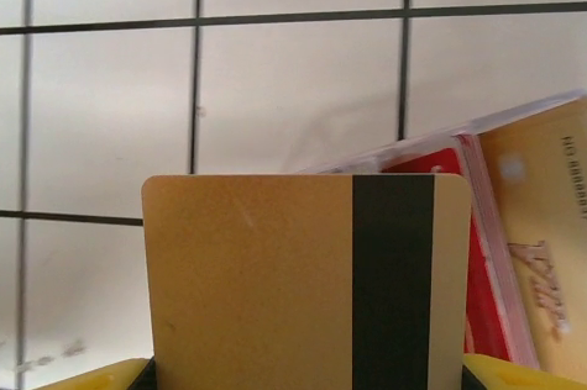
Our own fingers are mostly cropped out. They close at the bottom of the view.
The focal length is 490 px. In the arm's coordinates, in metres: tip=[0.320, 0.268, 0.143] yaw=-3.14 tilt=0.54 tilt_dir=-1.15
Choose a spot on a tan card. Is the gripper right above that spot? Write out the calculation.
Tan card: at (250, 321)
Going straight down, the gripper lands at: (303, 382)
Offset right in the picture ≈ -0.005 m
Offset up in the picture ≈ 0.015 m
Picture right, in the arm's axes = (cos(yaw), sin(yaw)) = (cos(-3.14), sin(-3.14)) = (-1.000, -0.002)
Picture up, in the arm's axes = (-sin(yaw), cos(yaw)) = (0.002, -1.000)
Move = offset right · picture right + offset up · picture up = -0.005 · (-1.000, -0.002) + 0.015 · (0.002, -1.000) = (0.005, -0.015) m
Target = tip + move = (0.320, 0.268) + (0.005, -0.015) = (0.325, 0.253) m
Distance to move = √(0.005² + (-0.015)²) = 0.016 m
Lined up (within 0.02 m)? 0.016 < 0.02, so yes
